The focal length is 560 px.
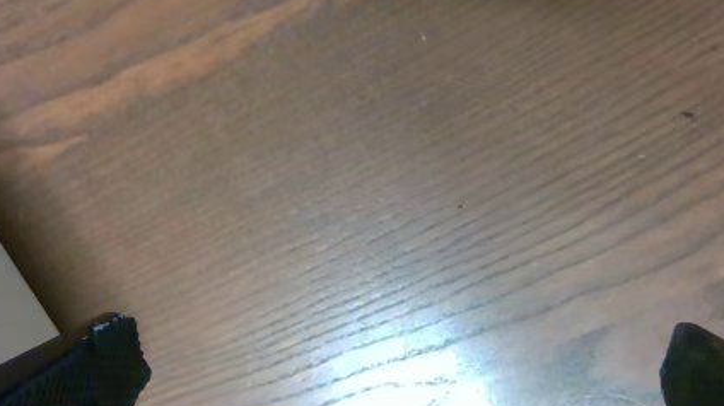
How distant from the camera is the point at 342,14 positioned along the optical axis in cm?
24.4

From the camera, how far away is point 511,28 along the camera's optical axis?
232 millimetres

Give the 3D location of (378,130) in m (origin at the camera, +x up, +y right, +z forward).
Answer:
(0.033, 0.008, 0.250)

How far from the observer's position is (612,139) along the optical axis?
23.2 centimetres

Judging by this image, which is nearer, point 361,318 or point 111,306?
point 361,318

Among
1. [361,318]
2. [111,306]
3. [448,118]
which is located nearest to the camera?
[448,118]

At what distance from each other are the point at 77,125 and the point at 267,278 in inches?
4.69

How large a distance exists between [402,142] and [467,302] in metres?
0.079

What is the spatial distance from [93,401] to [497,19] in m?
0.207

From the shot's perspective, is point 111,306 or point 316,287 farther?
point 111,306

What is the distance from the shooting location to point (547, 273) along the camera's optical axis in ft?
0.809

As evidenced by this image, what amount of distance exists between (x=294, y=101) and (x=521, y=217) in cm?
11.6

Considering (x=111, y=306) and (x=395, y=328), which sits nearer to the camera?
(x=395, y=328)

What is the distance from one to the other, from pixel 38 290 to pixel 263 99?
0.154 m

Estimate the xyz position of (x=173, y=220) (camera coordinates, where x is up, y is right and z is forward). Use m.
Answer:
(-0.008, -0.090, 0.274)

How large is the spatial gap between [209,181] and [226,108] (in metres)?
0.036

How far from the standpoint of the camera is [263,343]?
0.276 metres

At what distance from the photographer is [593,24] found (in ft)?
0.742

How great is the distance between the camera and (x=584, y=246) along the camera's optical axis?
0.793 ft

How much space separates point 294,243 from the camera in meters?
0.265

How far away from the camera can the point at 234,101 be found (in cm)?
25.9

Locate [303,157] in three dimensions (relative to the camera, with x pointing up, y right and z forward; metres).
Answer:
(0.021, -0.027, 0.258)

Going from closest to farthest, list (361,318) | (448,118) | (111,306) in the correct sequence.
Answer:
(448,118), (361,318), (111,306)
